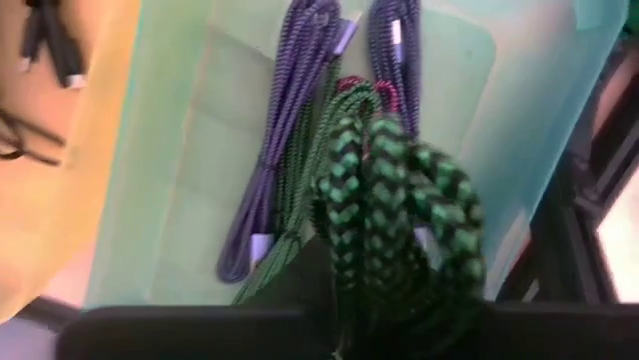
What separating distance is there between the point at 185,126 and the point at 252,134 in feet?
0.129

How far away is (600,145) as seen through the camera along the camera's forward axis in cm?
20.8

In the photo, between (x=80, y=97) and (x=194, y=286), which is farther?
(x=194, y=286)

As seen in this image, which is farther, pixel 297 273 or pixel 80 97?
pixel 80 97

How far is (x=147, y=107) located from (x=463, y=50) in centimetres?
19.3

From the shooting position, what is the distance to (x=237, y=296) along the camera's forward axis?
0.698 feet

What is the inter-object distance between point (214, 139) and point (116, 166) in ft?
0.194

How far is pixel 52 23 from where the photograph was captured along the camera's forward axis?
16.3cm

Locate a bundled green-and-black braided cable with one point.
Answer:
[393, 216]

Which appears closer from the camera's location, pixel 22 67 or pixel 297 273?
pixel 297 273

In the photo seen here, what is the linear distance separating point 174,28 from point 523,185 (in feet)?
0.676

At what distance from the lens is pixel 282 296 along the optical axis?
60 millimetres

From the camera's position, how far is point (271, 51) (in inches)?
7.35

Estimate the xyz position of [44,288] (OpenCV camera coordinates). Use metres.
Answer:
(-0.169, 0.066, 0.199)

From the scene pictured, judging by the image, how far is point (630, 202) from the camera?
0.223 metres

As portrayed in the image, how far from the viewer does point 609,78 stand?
0.198m

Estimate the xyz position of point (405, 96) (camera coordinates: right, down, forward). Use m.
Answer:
(0.052, -0.050, 0.190)

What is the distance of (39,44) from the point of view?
0.164 meters
